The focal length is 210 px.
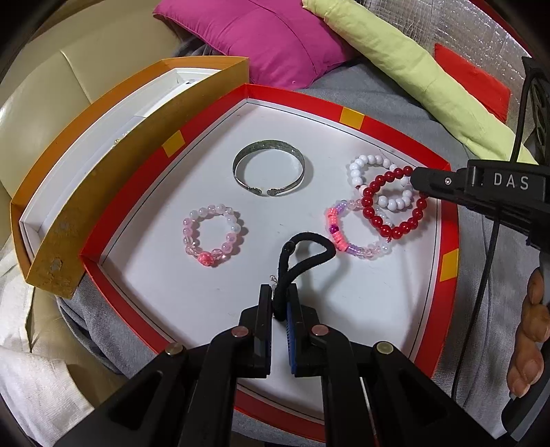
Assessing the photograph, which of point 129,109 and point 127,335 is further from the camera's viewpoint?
point 129,109

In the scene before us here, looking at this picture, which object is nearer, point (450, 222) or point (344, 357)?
point (344, 357)

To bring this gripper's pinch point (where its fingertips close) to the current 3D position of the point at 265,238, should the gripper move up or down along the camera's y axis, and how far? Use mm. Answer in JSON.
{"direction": "up", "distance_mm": 33}

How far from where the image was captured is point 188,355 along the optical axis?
0.07 m

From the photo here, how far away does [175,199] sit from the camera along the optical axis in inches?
6.62

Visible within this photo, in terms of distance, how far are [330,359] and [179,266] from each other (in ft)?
0.39

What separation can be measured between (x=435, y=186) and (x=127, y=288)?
24.4cm

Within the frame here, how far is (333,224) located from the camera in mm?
148

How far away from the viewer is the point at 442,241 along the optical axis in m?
0.14

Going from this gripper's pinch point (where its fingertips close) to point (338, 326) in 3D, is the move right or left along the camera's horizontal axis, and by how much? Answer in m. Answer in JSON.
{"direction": "right", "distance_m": 0.041}

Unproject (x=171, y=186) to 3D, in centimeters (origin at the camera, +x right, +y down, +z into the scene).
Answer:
(-9.5, -4.6, 17.5)

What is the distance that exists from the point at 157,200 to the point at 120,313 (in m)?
0.10

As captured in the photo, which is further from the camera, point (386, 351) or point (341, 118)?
point (341, 118)

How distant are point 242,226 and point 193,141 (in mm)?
118

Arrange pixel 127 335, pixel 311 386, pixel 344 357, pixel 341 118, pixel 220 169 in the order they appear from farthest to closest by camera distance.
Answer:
pixel 341 118, pixel 220 169, pixel 127 335, pixel 311 386, pixel 344 357

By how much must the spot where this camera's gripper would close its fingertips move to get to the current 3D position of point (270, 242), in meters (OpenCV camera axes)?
(-0.003, -0.030, 0.017)

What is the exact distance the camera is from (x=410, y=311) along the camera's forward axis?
0.408ft

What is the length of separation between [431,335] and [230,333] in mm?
132

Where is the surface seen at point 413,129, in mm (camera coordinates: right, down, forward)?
(219, -169, 251)

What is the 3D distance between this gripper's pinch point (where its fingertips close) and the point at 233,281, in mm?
28

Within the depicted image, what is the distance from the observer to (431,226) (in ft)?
0.52

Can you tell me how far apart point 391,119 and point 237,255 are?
30.4 centimetres

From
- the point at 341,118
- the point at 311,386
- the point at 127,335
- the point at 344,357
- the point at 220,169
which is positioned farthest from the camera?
the point at 341,118

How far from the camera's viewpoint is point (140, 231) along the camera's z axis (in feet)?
0.51

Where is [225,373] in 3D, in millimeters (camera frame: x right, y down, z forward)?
(-16, 44, 57)

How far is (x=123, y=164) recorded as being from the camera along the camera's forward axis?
14.3 centimetres

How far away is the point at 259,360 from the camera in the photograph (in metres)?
0.07
